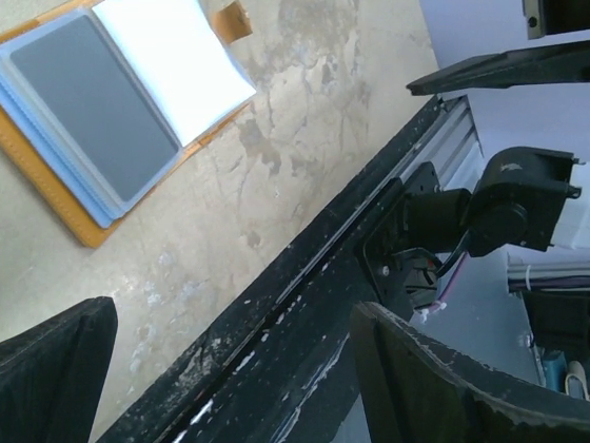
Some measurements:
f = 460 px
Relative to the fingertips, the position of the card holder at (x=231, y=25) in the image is higher.
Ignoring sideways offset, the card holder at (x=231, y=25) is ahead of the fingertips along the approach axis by 210 mm.
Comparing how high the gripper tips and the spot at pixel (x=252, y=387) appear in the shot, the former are higher.
